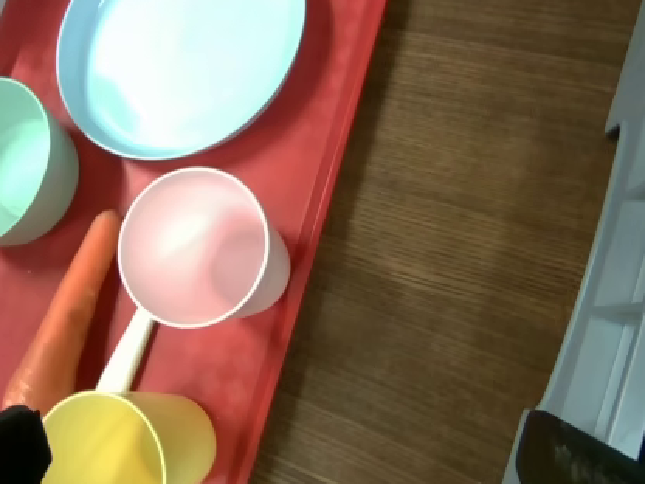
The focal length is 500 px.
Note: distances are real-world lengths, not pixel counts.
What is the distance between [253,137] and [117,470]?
21.3 centimetres

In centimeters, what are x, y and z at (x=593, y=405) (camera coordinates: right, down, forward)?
(10.4, 6.3, 20.2)

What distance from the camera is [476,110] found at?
30.2 centimetres

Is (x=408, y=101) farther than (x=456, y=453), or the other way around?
(x=408, y=101)

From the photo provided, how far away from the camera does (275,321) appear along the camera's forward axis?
0.30m

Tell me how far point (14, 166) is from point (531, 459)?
39.0 centimetres

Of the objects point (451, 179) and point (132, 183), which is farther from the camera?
point (132, 183)

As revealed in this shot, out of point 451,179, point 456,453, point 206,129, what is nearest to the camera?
point 456,453

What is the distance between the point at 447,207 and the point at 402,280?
49mm

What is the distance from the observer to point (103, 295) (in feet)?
1.06

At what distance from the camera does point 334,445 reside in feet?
0.93

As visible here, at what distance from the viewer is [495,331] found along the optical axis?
0.910ft

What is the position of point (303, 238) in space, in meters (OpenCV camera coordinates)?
(-0.012, -0.002, 0.304)

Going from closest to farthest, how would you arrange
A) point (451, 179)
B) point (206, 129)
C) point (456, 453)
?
point (456, 453), point (451, 179), point (206, 129)

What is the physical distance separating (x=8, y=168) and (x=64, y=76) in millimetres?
83

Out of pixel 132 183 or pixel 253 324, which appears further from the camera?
pixel 132 183

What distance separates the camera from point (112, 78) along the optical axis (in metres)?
0.35

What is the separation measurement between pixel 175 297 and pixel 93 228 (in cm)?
11.2

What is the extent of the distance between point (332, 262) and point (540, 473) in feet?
0.71

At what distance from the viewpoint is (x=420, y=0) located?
32.2 centimetres

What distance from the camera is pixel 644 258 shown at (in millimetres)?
203

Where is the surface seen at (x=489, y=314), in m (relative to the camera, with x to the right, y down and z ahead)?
(0.089, 0.039, 0.279)

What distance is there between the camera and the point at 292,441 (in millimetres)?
287
